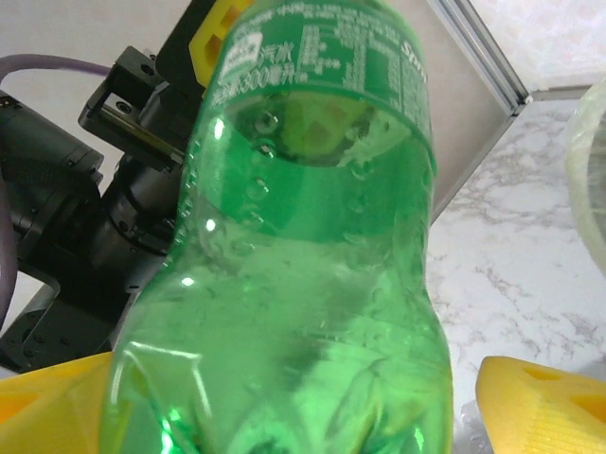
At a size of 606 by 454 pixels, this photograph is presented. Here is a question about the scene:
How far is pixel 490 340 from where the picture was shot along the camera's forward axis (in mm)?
475

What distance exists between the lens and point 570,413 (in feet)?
0.207

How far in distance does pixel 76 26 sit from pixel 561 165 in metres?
0.702

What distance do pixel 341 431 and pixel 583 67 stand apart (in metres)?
0.751

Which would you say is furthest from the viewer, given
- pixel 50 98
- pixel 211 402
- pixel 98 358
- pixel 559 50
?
pixel 559 50

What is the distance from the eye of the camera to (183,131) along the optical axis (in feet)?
0.454

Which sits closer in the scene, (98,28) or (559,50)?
(98,28)

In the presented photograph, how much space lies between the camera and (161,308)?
6.9 centimetres

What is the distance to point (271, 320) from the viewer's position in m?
0.068

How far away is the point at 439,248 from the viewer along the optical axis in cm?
63.6

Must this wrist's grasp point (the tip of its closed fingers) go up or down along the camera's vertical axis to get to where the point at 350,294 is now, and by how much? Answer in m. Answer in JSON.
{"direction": "up", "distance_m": 0.023}

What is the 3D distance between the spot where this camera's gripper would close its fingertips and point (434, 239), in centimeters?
61.1

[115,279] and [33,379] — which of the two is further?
[115,279]

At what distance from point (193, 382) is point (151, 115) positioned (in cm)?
10.4

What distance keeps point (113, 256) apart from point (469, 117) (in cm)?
73.9

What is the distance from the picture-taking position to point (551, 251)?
0.483 metres

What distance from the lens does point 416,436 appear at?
2.77 inches

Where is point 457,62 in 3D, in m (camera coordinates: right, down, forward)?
(0.296, -0.319, 0.705)

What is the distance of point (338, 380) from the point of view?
0.067m

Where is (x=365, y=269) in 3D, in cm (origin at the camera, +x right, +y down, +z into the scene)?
(1.3, 0.8, 7.5)

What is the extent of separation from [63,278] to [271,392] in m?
0.188

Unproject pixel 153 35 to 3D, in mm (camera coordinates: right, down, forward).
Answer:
(-202, -264, 501)

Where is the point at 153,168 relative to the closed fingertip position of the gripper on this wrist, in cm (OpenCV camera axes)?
(-6.1, -6.1, 5.7)

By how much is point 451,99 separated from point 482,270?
359 millimetres

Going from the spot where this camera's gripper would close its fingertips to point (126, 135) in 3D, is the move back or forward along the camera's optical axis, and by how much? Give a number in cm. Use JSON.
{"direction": "forward", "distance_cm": 4.5}

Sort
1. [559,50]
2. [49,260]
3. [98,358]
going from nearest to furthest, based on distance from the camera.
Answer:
[98,358], [49,260], [559,50]
